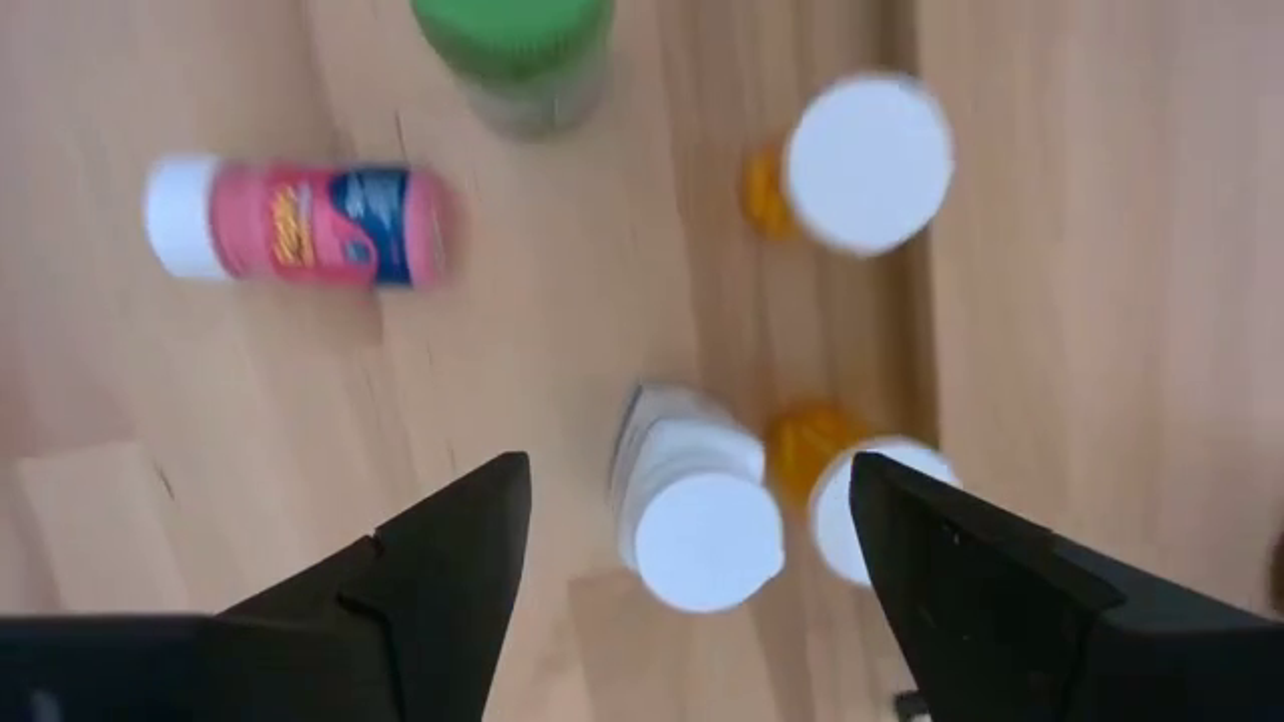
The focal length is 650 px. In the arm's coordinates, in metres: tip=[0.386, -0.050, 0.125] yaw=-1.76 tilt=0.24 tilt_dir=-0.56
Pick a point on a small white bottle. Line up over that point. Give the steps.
Small white bottle: at (693, 502)
Going straight down, the gripper lands at: (636, 366)
Gap right in the image ~ 0.007 m
Gap up in the image ~ -0.023 m
Image right, in the arm's axes = (cos(yaw), sin(yaw)) = (cos(-1.76), sin(-1.76)) = (-0.188, -0.982)
Image up, in the arm's axes = (-sin(yaw), cos(yaw)) = (0.982, -0.188)
Move = gap right * image right + gap up * image up = 0.007 * (-0.188, -0.982) + (-0.023) * (0.982, -0.188) = (-0.024, -0.003) m
Goal = tip + move = (0.386, -0.050) + (-0.024, -0.003) = (0.362, -0.053) m
Length of the move = sqrt((-0.024)**2 + (-0.003)**2) = 0.024 m
Lined up already (within 0.02 m)? 0.024 >= 0.02, so no
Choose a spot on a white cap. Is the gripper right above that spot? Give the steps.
White cap: at (871, 149)
Going straight down, the gripper lands at: (636, 366)
Gap right in the image ~ 0.055 m
Gap up in the image ~ 0.065 m
Image right, in the arm's axes = (cos(yaw), sin(yaw)) = (cos(-1.76), sin(-1.76)) = (-0.188, -0.982)
Image up, in the arm's axes = (-sin(yaw), cos(yaw)) = (0.982, -0.188)
Move = gap right * image right + gap up * image up = 0.055 * (-0.188, -0.982) + 0.065 * (0.982, -0.188) = (0.053, -0.066) m
Goal = tip + move = (0.386, -0.050) + (0.053, -0.066) = (0.439, -0.116) m
Length of the move = sqrt(0.053**2 + (-0.066)**2) = 0.085 m
Lined up (within 0.02 m)? 0.085 >= 0.02, so no
